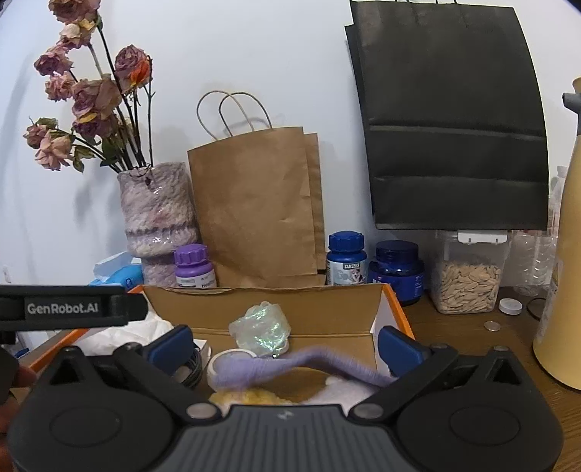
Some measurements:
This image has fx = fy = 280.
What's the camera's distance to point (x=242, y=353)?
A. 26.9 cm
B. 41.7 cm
A
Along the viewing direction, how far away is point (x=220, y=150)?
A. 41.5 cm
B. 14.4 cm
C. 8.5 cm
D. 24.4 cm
A
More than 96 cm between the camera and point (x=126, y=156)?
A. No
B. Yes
A
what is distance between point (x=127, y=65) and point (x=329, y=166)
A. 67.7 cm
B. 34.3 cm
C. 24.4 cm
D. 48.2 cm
B
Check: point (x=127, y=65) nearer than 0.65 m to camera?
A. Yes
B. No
A
